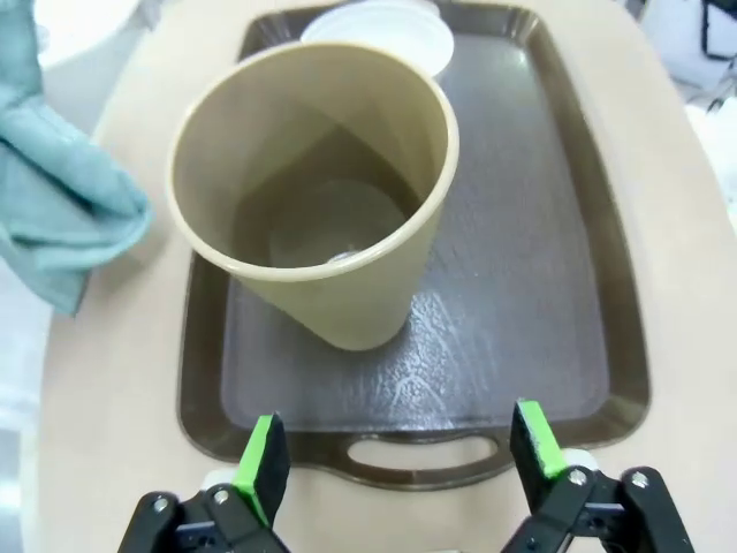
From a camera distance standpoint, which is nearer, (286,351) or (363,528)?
(363,528)

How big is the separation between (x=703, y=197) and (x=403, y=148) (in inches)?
12.31

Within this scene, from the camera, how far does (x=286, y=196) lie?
0.20 m

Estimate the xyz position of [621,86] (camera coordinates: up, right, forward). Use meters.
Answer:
(0.195, 0.252, 0.331)

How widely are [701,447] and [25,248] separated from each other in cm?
49.3

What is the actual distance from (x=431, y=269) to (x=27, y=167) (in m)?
0.28

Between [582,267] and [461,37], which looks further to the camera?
[461,37]

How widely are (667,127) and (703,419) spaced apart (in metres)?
0.27

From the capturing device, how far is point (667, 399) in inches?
9.14

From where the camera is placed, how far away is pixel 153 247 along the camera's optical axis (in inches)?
11.68

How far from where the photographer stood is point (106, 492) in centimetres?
23.2

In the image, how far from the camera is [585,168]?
0.916ft

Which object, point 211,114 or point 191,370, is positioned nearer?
point 211,114

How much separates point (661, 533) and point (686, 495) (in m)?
0.23

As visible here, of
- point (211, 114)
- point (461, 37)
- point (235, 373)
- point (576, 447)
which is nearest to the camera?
point (211, 114)

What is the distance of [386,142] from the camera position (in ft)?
0.54

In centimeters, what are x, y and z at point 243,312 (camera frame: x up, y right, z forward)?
(-2.0, -8.3, 27.0)

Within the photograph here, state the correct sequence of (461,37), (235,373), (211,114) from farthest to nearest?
1. (461,37)
2. (235,373)
3. (211,114)

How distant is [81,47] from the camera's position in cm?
46.2

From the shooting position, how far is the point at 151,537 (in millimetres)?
76

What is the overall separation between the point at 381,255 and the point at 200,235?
5.6 centimetres

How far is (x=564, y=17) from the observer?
371 mm

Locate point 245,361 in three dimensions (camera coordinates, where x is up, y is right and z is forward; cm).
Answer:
(-5.0, -7.9, 25.8)
